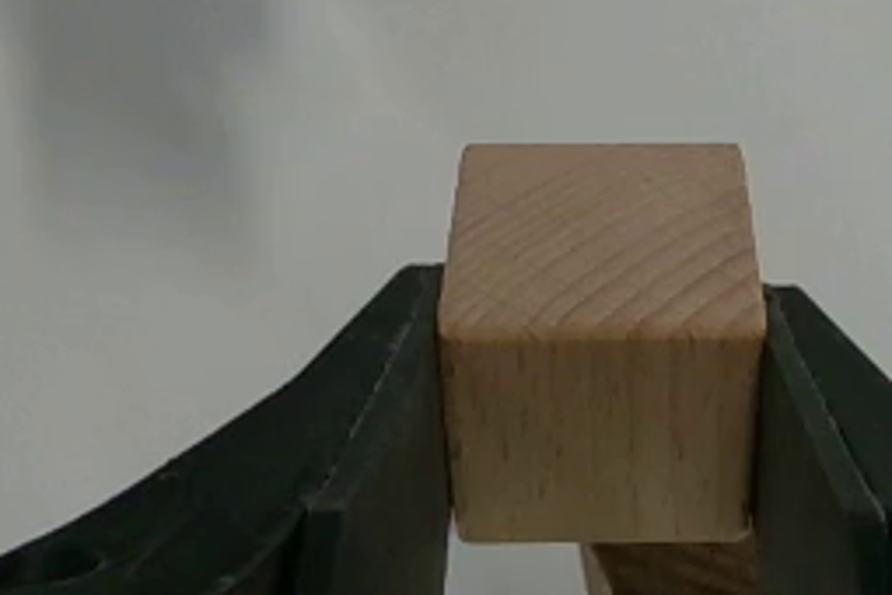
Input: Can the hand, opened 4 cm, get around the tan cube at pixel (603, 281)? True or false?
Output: true
